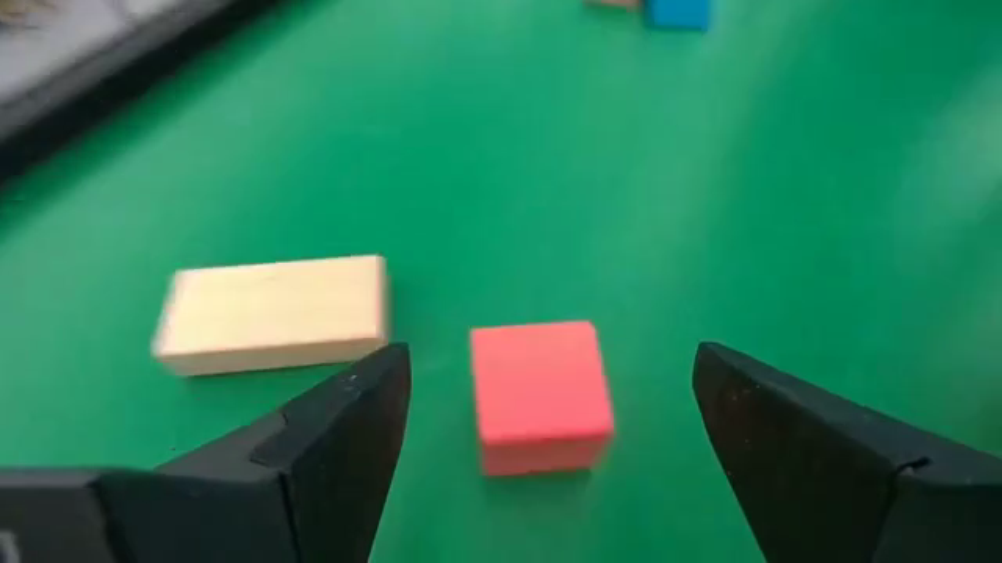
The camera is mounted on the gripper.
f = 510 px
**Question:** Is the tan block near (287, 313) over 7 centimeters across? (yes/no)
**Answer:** no

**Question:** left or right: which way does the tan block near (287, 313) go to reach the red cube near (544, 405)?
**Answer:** right

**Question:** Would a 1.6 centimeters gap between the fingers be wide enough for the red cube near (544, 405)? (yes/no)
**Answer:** no

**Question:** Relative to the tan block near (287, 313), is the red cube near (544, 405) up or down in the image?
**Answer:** down

